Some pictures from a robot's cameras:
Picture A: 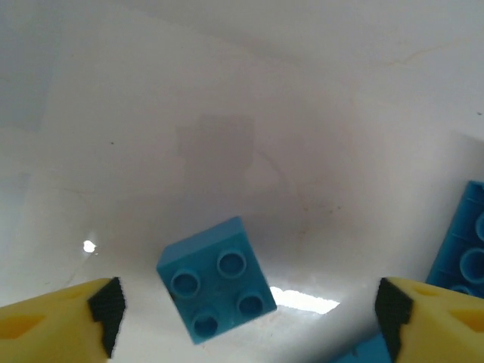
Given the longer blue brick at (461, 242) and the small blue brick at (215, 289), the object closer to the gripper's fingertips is the small blue brick.
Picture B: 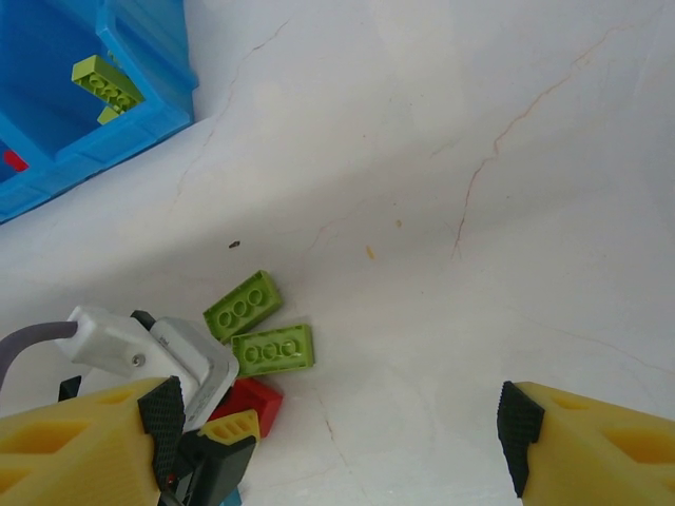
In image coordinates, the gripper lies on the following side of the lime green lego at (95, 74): right.
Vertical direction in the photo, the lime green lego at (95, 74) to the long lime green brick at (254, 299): down.
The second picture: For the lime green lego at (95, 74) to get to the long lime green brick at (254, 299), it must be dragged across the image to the right.
